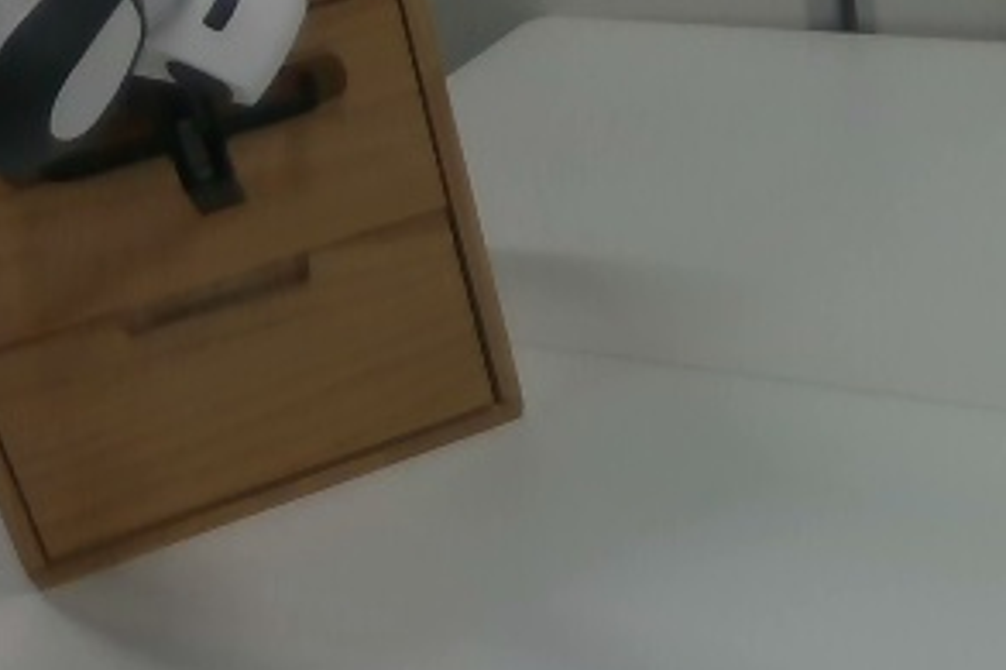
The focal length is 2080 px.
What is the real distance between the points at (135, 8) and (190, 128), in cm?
17.7
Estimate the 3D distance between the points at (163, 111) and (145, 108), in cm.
0.9
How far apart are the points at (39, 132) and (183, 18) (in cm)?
12.4
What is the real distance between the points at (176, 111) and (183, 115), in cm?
0.6
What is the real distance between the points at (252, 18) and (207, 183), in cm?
12.8
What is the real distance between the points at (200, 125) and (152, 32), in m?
0.111
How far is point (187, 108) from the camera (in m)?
1.097
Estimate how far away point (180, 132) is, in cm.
111.1
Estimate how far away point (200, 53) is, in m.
1.010
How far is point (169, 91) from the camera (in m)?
1.074
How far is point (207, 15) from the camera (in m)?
1.013
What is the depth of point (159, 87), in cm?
106.9
